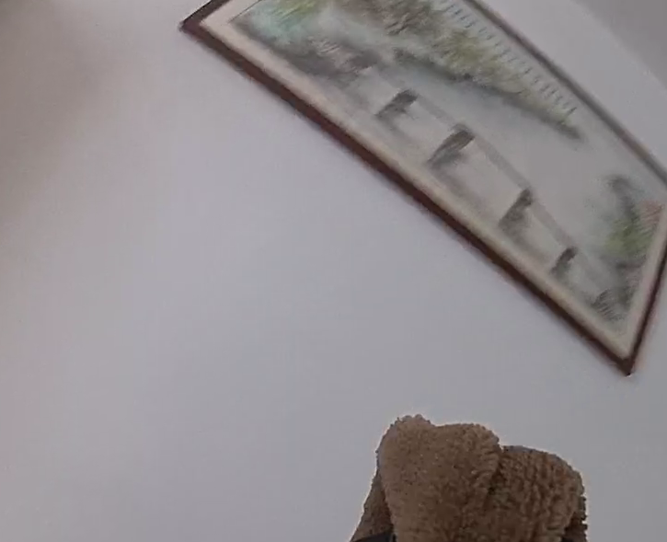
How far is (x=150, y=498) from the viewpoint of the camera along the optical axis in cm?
71.2

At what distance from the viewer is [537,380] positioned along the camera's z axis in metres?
0.937

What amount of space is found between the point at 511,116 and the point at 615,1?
1.958ft

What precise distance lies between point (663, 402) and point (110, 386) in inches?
41.28

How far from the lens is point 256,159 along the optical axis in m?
0.925

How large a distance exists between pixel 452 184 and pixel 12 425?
2.748 ft

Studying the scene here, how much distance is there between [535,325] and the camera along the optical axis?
3.196 feet

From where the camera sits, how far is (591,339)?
3.283 ft

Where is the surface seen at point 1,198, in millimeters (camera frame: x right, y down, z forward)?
(-539, -129, 785)

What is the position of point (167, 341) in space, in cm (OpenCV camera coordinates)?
(-24.3, 9.5, 79.1)

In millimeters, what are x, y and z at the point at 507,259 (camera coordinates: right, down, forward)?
(316, -23, 998)

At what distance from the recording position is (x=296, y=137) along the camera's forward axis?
96.0 centimetres

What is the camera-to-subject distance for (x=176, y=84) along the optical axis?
931 millimetres

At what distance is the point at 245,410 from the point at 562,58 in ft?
3.621

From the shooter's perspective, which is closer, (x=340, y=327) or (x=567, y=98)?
(x=340, y=327)

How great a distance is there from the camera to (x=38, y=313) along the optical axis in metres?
0.753

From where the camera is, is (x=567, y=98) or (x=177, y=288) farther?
(x=567, y=98)

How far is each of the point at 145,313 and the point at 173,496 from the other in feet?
0.853

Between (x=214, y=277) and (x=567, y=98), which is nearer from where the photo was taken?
(x=214, y=277)

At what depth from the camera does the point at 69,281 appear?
30.70 inches

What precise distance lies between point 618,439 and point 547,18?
1.057 meters
